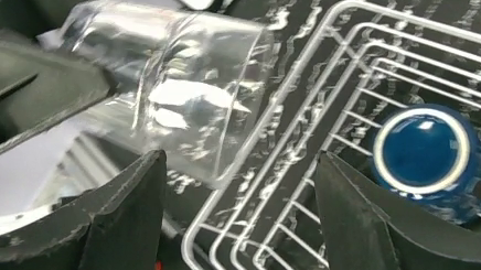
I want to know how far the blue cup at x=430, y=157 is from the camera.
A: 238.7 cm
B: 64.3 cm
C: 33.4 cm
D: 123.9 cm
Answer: C
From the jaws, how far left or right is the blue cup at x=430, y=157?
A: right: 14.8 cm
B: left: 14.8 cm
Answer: A
